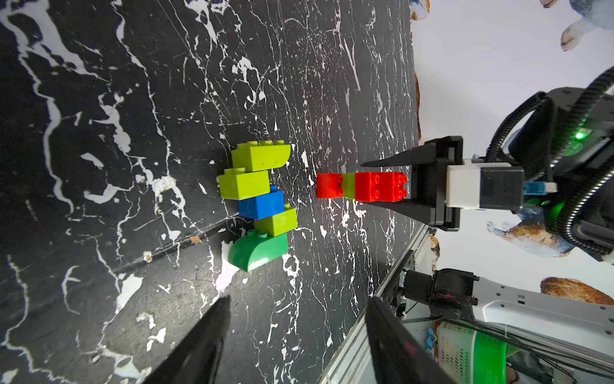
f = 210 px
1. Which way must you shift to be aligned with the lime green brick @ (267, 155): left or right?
Left.
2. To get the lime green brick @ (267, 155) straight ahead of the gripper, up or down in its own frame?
Up.
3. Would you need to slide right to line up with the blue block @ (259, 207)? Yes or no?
No.
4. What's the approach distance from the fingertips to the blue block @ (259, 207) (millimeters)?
92 millimeters.
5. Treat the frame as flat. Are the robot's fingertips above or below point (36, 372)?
Above.
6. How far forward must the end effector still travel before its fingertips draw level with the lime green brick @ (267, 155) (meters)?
0.116 meters.
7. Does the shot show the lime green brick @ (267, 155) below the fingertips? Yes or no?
No.
